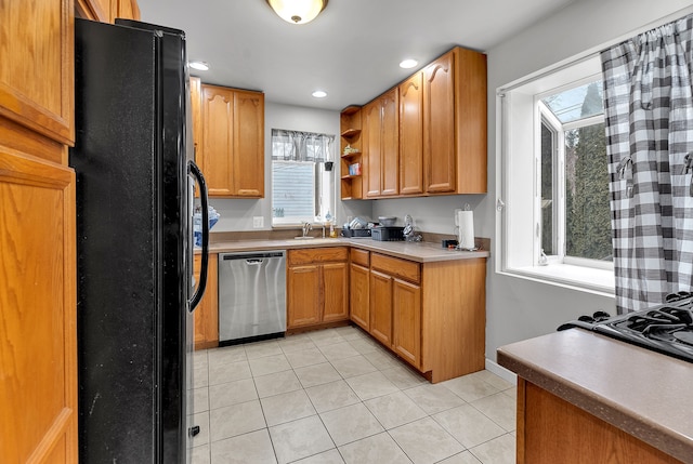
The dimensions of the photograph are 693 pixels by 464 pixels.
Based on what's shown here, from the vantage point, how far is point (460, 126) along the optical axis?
7.99 ft

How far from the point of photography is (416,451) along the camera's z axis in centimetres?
169

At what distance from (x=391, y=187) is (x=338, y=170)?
1.07m

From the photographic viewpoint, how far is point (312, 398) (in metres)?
2.18

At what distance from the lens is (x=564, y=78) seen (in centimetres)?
215

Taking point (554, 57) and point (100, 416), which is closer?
point (100, 416)

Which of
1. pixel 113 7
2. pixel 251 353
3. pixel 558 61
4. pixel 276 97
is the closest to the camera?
pixel 113 7

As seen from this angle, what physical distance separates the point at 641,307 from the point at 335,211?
307cm

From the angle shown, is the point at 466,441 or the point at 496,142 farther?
the point at 496,142

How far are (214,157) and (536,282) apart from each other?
2.98 meters

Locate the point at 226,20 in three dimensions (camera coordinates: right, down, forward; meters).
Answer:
(-0.78, -1.39, 2.10)

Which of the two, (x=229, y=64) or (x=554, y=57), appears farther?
(x=229, y=64)

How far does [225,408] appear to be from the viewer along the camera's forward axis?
208 centimetres

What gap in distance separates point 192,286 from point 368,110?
303 cm

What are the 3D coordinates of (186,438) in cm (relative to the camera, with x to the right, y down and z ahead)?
(-51, 65, 102)

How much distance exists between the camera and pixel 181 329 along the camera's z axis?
94cm

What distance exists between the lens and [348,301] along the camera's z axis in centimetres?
351

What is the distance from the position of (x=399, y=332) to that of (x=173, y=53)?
2.38m

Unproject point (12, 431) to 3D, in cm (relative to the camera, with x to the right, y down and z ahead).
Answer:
(-52, 31, 50)

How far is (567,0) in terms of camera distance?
6.16 feet

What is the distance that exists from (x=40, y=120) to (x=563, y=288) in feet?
8.04

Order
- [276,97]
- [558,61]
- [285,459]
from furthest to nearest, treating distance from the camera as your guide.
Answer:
[276,97], [558,61], [285,459]

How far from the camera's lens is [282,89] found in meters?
3.31
